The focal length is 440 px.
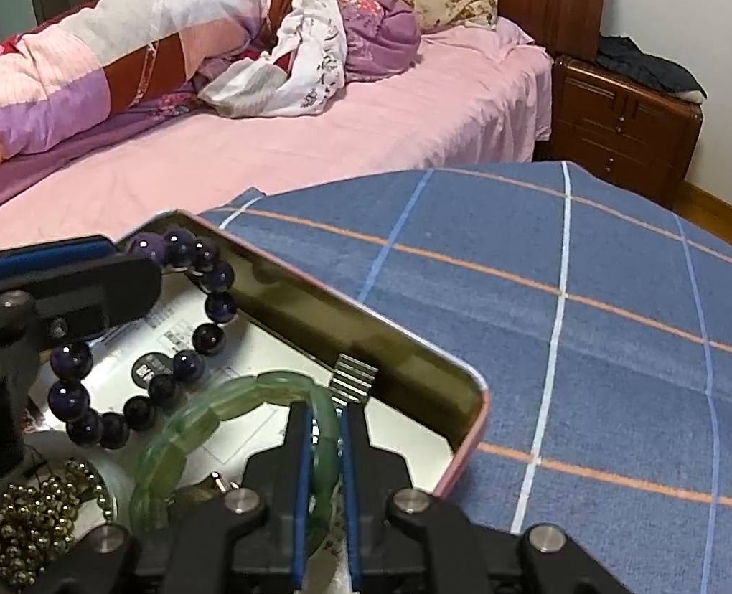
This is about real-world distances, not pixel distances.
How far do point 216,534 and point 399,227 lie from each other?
0.638 feet

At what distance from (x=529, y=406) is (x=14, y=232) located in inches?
27.40

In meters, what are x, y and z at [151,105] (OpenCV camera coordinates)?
(-0.405, -0.377, 0.723)

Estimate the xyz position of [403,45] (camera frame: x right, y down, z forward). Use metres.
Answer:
(0.104, -0.606, 0.942)

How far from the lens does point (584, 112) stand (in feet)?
4.10

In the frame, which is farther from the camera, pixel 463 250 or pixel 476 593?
pixel 463 250

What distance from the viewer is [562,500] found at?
0.14 metres

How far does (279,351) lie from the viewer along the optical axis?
0.577 feet

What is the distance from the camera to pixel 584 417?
162 mm

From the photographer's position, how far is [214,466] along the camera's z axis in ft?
0.46

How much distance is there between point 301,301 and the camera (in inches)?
6.28

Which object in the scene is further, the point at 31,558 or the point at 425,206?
the point at 425,206

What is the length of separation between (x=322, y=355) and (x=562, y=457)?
10.3 centimetres

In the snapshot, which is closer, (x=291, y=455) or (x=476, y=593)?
(x=476, y=593)

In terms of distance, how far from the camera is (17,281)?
7.5 cm

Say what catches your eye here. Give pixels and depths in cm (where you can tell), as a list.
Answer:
- blue checked tablecloth (658, 353): 18.2 cm
- purple bracelet (214, 311)
- pale green stone bracelet (191, 425)
- tin (407, 356): 14.1 cm

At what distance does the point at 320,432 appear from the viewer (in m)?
0.11

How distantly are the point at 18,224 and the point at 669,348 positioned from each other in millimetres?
777
